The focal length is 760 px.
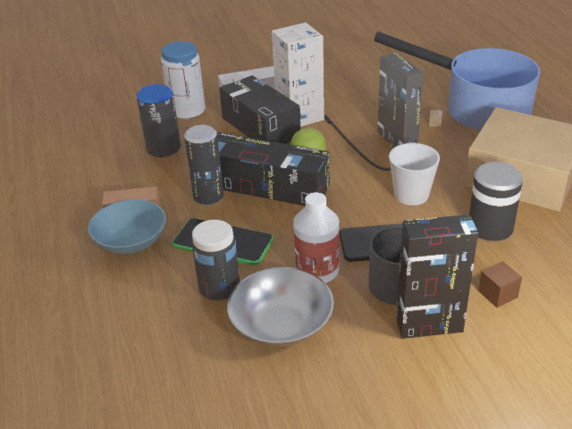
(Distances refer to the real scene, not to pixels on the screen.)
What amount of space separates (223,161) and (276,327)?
0.352 metres

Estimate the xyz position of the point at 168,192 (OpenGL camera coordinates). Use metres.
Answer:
(-0.206, 0.038, -1.353)

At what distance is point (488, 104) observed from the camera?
143.3 centimetres

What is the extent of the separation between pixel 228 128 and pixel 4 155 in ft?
1.393

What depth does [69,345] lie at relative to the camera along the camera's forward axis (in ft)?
3.538

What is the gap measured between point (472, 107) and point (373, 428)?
0.738 meters

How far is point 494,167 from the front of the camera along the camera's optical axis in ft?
3.885

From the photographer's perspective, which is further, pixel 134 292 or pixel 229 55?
pixel 229 55

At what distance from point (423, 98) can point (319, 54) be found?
0.272m

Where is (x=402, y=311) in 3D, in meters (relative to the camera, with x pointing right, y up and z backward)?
(0.159, -0.132, -1.034)

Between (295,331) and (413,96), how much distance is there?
0.508 metres

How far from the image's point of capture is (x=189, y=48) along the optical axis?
148.3 cm

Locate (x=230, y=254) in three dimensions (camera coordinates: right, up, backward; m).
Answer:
(-0.079, -0.056, -1.087)

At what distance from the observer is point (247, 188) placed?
1.328 metres

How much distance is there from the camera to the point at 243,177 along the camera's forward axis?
131.6cm

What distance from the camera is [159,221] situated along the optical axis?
1.253 metres

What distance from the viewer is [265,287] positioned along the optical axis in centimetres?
112.3

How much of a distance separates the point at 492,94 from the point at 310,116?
35.1 centimetres

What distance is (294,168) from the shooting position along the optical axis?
4.157 feet
